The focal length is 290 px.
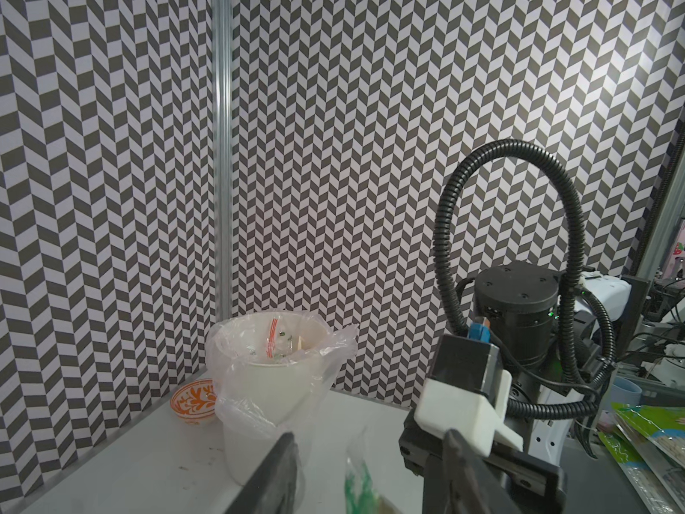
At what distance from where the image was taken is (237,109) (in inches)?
28.24

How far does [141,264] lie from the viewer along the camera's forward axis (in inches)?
22.69

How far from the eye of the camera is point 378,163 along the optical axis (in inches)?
26.19

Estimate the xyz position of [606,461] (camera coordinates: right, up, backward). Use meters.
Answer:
(0.604, -0.436, -0.599)

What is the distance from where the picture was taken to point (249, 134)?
0.721 m

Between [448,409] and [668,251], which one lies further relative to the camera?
[668,251]

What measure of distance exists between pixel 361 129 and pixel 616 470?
90.7 cm

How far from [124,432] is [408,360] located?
2.071 feet

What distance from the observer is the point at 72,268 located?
466mm

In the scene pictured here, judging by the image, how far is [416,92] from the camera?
62.7 centimetres

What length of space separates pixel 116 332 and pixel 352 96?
0.650 meters

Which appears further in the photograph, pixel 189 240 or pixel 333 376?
pixel 189 240

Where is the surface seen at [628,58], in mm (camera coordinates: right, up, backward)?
(540, 353, -542)

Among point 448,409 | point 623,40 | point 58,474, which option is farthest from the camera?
point 623,40

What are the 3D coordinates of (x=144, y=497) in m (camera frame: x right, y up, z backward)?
(-0.317, -0.360, -0.450)

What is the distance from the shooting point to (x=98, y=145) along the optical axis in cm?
48.1

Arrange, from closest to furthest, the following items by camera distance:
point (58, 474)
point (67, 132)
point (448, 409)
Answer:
1. point (448, 409)
2. point (67, 132)
3. point (58, 474)

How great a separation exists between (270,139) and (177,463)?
2.145 ft

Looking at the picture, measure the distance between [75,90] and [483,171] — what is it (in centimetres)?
71.4

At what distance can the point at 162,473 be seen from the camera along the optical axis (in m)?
0.487

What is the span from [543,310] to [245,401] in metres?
0.390

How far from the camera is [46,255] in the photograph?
1.422 feet

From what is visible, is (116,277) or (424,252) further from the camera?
(424,252)
